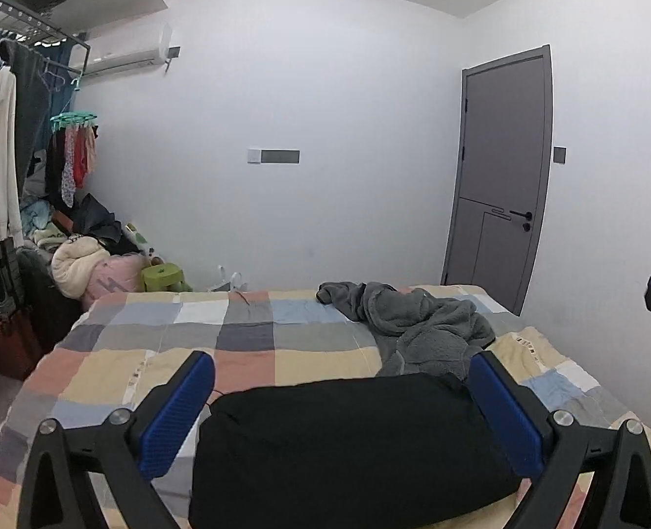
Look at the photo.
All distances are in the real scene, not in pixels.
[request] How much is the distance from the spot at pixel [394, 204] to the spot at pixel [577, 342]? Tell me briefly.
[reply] roughly 1.55 m
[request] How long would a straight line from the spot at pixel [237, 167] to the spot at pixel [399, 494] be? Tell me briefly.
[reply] Roughly 1.94 m in a straight line.
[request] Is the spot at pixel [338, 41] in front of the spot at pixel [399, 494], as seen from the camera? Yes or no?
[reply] no
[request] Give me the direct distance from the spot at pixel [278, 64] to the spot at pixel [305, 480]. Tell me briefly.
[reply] I get 2.12 m.
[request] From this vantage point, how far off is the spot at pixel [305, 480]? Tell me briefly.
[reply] Approximately 0.32 m.
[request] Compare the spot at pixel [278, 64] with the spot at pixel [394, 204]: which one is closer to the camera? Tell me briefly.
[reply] The nearer one is the spot at pixel [278, 64].
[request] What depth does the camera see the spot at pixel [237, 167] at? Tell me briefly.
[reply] 1.86 m or so.
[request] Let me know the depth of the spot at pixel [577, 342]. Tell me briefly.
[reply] Looks like 1.07 m.
